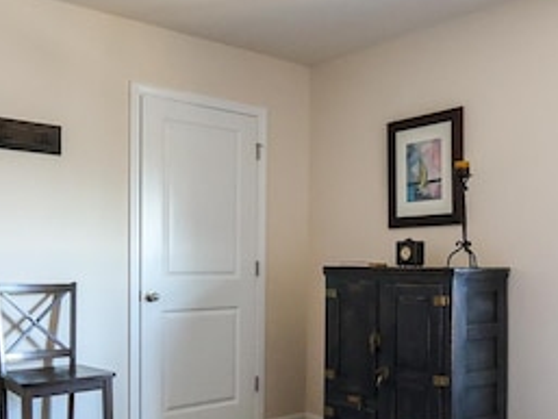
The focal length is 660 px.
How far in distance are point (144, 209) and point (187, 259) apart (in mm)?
412

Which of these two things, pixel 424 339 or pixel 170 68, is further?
pixel 170 68

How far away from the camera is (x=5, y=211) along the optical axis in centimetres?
335

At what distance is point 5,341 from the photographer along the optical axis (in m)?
3.24

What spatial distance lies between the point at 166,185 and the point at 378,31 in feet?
5.04

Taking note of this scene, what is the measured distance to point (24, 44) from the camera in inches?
137

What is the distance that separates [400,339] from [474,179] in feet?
3.25

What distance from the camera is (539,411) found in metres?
3.13

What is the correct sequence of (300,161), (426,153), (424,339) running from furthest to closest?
(300,161), (426,153), (424,339)

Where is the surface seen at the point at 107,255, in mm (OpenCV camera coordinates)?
(-949, 267, 3682)

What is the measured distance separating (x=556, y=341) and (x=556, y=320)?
0.11 m

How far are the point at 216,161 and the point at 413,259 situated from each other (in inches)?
54.2

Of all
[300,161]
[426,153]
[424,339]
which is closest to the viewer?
[424,339]

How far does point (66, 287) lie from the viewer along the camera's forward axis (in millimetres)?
3371

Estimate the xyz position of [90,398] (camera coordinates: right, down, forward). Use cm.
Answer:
(-103, 104, 354)

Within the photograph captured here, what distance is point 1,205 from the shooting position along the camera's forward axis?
3.34 metres

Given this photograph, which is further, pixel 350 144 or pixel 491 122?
pixel 350 144

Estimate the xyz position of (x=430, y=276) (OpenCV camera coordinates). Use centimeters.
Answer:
(72, 33, 308)

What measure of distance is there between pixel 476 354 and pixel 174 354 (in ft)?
5.83

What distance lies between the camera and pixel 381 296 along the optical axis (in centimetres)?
332

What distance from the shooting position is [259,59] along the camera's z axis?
4433 millimetres

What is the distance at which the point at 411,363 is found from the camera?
10.2 feet

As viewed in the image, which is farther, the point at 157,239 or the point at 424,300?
the point at 157,239
